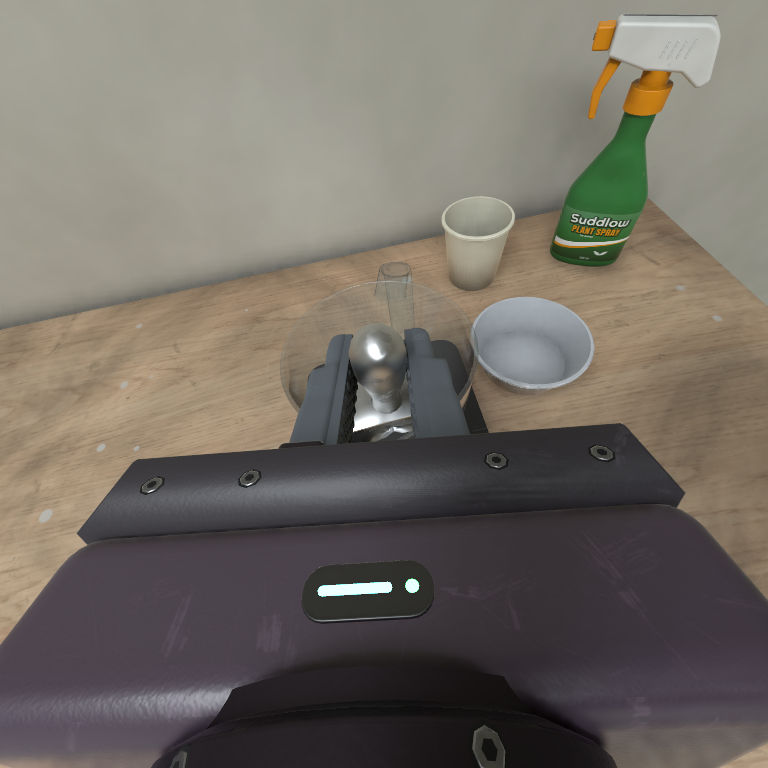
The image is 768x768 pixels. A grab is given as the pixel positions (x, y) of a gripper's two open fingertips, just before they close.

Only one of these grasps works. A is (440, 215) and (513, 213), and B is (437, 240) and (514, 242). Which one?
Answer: B

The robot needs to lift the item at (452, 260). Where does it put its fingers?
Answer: [[437, 239], [514, 240]]

